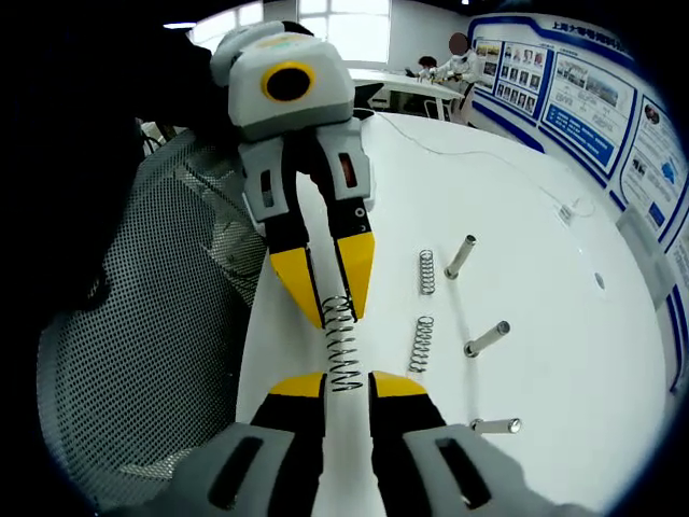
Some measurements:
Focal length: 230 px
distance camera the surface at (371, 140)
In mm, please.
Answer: 461 mm
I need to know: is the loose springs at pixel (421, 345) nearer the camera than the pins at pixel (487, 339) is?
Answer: Nope
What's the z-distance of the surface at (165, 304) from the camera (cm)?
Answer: 15.4 cm
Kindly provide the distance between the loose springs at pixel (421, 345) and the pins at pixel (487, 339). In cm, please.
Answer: 6.1 cm
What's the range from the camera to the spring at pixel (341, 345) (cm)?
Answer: 19.1 cm
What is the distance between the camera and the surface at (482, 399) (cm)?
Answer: 15.5 cm
